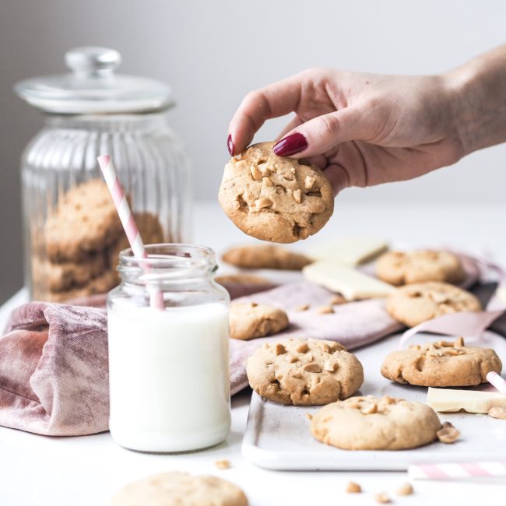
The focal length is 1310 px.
The pink striped straw near (128, 222): how wide, in m?
0.007 meters
Which one is more in the foreground, the pink striped straw near (128, 222) or the glass jar lid?
A) the glass jar lid B) the pink striped straw
B
What's the real length of the peanut cookie near (376, 423), longest dimension?
A) 0.064 meters B) 0.107 meters
A
What length does the glass jar lid have?
A) 0.106 meters B) 0.192 meters
A
Where along the depth axis is the peanut cookie near (376, 423), counting from the camera?
A) 0.643 meters B) 0.414 meters
A
